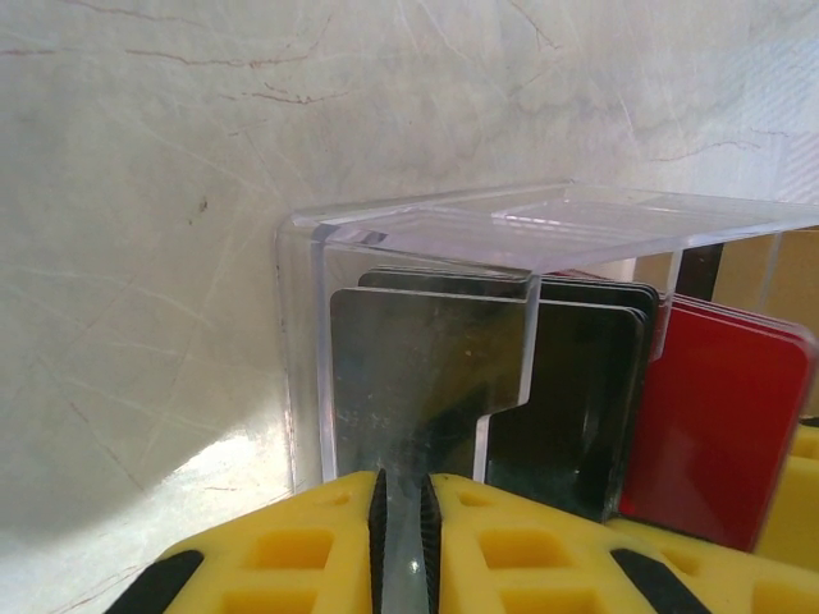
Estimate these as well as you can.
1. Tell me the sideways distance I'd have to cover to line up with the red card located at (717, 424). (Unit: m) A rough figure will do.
right: 0.06
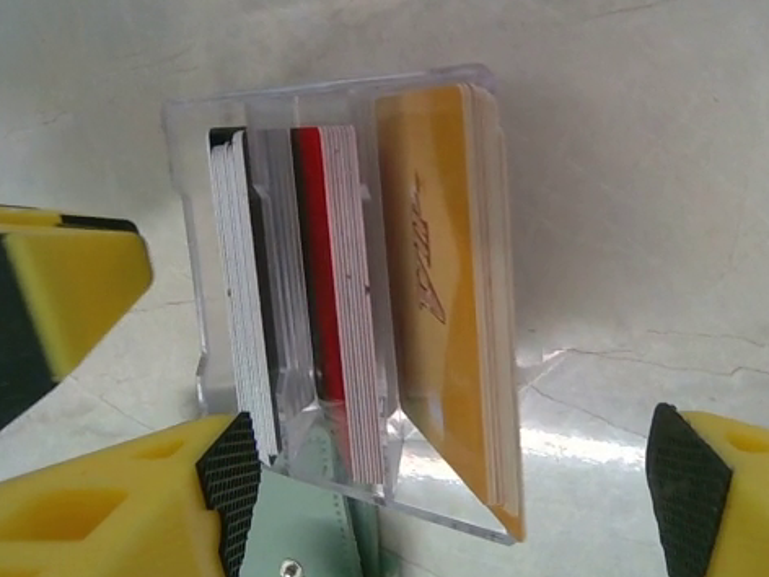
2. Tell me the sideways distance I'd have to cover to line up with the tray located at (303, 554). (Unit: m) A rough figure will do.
left: 0.05
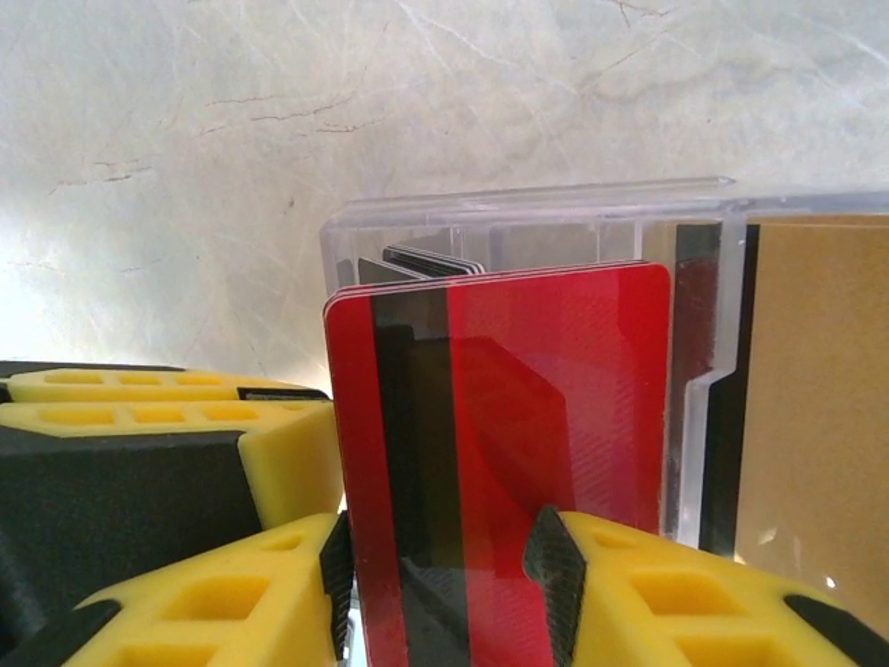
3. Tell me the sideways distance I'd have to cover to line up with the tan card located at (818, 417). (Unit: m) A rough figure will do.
right: 0.05
